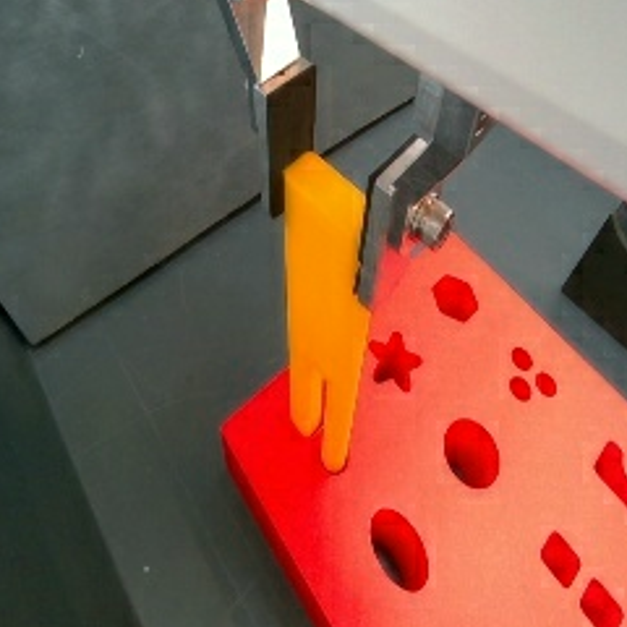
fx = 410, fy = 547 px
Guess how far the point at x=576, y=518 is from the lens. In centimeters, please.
Measured from the camera, the point at x=576, y=518 is 24.5 centimeters away.

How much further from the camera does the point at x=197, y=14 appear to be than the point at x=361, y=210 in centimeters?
The camera's distance to the point at x=197, y=14 is greater than its distance to the point at x=361, y=210 by 22.6 centimeters.

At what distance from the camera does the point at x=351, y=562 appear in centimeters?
The point at x=351, y=562 has a depth from the camera of 22.4 centimeters.

